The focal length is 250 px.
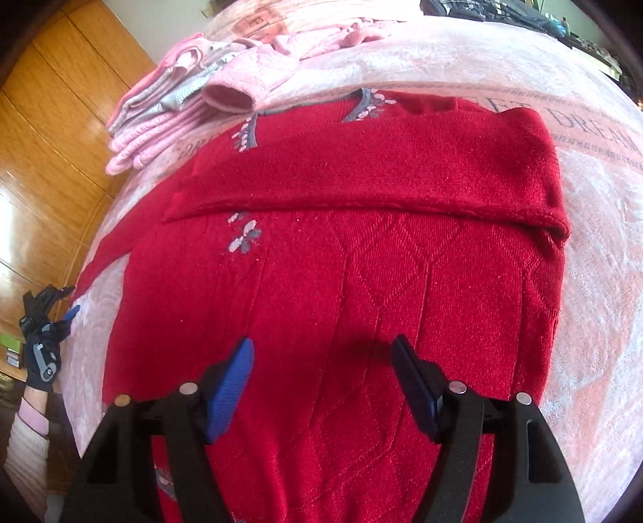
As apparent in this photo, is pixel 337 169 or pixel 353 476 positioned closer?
pixel 353 476

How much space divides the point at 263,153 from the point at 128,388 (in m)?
0.287

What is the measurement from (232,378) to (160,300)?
0.168m

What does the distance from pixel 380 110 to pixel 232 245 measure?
0.644 feet

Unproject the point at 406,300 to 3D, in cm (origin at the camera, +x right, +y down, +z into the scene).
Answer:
(4.6, 1.4, 12.9)

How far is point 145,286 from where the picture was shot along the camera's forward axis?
0.735ft

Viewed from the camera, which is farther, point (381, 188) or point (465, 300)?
point (381, 188)

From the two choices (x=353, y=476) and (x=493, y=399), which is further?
(x=353, y=476)

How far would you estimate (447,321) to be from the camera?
0.381 ft

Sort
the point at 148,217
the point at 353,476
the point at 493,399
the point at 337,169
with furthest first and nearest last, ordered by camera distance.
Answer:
the point at 148,217, the point at 337,169, the point at 353,476, the point at 493,399

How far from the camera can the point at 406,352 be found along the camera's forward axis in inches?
3.80

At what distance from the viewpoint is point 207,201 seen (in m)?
0.231

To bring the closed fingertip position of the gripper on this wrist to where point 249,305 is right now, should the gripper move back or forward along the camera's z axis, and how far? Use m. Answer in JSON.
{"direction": "forward", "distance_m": 0.032}

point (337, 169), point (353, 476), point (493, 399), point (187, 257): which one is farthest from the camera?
point (187, 257)

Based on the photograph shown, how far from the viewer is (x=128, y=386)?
0.178 metres

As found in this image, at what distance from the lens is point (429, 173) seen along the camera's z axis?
153 mm

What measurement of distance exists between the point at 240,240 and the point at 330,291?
0.298 feet

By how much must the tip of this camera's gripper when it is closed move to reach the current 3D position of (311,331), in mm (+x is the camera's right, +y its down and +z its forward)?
(-7, -3, 11)

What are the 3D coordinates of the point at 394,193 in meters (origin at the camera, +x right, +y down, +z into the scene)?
(0.047, -0.052, 0.150)

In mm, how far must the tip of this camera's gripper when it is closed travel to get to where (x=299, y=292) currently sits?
37

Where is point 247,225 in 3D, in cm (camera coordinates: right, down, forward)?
(-6.1, -3.9, 19.4)

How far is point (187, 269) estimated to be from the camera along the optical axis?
204mm

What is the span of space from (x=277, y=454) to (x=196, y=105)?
1.905 ft

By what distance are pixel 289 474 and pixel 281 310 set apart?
10.3 centimetres

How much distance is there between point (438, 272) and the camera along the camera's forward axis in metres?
0.128

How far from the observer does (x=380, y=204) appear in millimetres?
155

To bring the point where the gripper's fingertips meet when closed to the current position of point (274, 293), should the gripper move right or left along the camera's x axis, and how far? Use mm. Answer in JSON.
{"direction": "left", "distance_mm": 32}
